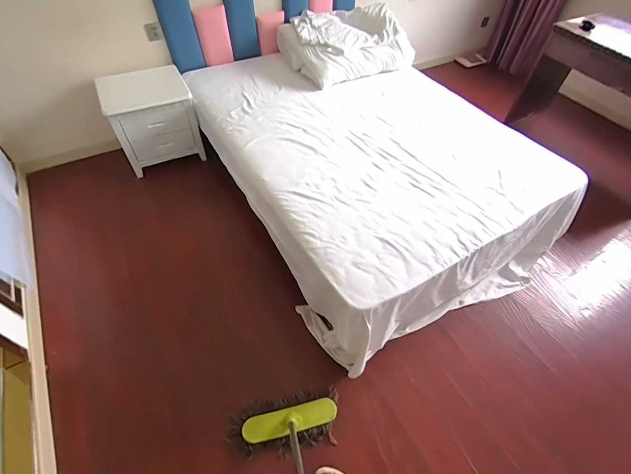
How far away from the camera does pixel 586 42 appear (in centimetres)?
168.7

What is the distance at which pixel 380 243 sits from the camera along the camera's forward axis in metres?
1.33

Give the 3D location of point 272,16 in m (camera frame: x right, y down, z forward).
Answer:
(-0.255, -1.328, 2.039)

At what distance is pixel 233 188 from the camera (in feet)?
7.11

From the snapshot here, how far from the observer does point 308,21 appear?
1.97 metres

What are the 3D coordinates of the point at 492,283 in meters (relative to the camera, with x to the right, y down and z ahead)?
(0.924, 0.239, 1.732)

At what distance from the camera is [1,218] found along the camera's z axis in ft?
5.35

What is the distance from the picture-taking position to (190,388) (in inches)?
53.41

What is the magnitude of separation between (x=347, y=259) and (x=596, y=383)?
126.8 centimetres

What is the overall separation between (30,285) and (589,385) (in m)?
2.57

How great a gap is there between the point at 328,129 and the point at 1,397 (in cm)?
171.4

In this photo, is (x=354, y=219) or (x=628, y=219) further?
(x=628, y=219)

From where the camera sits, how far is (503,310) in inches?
65.85

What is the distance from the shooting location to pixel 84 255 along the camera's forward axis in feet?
5.72

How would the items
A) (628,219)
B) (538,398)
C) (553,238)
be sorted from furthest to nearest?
(628,219) > (553,238) > (538,398)

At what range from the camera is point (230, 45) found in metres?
2.06

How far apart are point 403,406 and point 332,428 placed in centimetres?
31.0

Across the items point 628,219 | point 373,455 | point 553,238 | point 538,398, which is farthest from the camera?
point 628,219

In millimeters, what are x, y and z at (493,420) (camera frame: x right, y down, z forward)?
(739, 759, 1383)

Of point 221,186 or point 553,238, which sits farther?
point 221,186

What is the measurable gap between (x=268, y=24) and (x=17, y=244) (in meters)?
1.79

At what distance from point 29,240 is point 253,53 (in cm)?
162.6

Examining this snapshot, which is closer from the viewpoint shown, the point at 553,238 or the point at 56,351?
the point at 56,351
